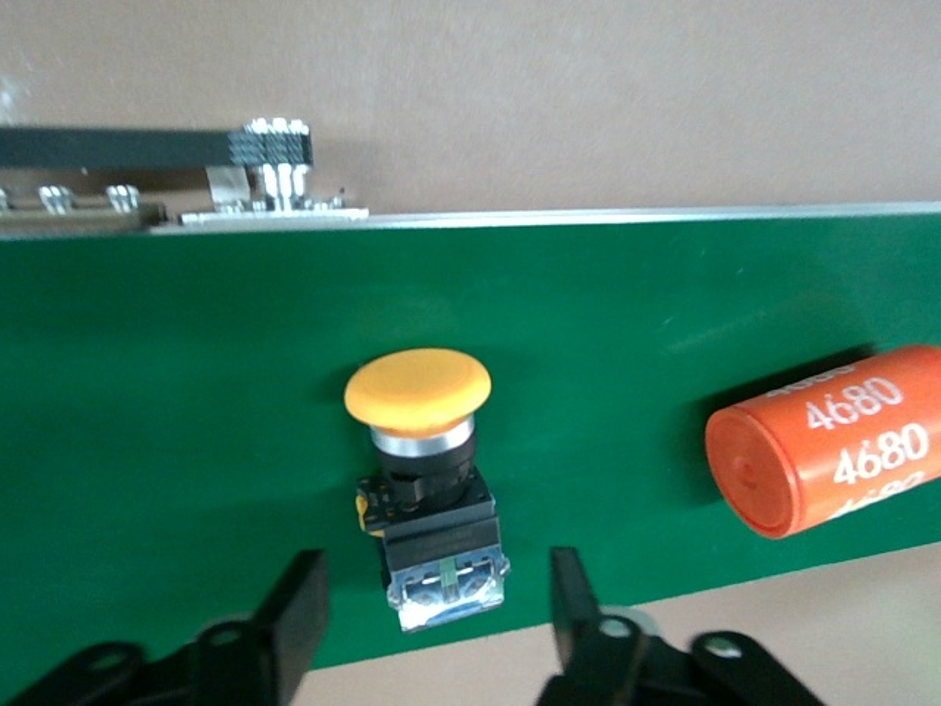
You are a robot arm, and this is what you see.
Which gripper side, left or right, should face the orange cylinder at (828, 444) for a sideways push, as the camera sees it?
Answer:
Right
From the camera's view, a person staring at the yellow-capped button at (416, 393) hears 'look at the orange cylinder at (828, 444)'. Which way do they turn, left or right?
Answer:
Right
